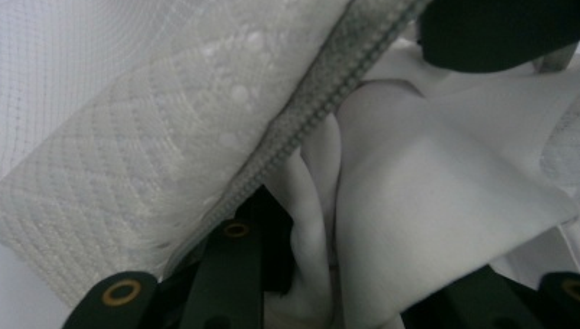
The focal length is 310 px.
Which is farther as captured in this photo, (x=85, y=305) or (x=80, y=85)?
(x=80, y=85)

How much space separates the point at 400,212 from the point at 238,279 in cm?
3.6

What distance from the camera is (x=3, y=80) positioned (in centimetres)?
19.5

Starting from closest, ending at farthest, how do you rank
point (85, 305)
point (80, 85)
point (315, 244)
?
1. point (85, 305)
2. point (315, 244)
3. point (80, 85)

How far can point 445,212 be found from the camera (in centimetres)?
6.6

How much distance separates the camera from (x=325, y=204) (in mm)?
81

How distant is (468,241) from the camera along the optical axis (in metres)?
0.06

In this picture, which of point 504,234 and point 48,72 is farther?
point 48,72

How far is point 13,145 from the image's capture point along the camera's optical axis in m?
0.17

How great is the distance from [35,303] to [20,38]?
0.18 m

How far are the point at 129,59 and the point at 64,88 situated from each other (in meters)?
0.04

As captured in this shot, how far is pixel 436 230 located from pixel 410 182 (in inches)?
0.44

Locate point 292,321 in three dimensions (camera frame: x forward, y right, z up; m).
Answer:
(0.087, 0.001, -0.043)

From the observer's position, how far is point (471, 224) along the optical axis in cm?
6.5

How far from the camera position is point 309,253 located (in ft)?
0.26

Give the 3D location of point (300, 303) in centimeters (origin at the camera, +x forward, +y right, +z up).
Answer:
(8.6, 0.3, -3.8)

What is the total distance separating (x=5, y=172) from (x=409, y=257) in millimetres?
207

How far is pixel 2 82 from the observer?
0.635 feet

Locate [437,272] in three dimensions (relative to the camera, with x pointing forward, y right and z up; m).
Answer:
(0.061, 0.029, -0.021)

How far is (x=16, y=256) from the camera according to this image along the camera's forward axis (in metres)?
0.15

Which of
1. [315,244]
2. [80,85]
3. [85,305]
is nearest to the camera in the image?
[85,305]

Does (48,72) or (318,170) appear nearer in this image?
(318,170)
